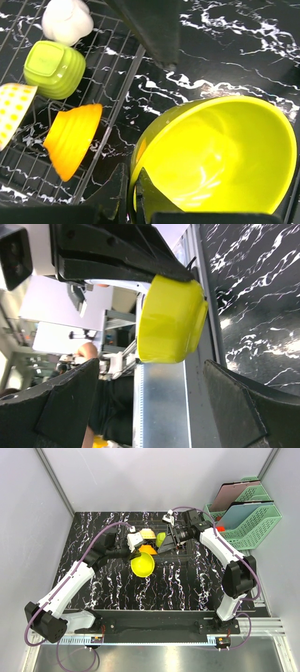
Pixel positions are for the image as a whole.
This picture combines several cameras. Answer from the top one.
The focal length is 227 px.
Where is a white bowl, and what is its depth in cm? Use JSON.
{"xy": [68, 20], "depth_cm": 40.0}
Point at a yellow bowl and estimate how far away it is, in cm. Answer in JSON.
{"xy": [217, 156], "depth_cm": 18.2}
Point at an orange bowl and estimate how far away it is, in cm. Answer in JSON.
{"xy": [72, 139], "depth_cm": 29.8}
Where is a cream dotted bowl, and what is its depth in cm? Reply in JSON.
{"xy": [5, 113], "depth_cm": 31.8}
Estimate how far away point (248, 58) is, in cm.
40.9
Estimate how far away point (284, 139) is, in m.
0.14
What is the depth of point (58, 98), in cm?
40.1
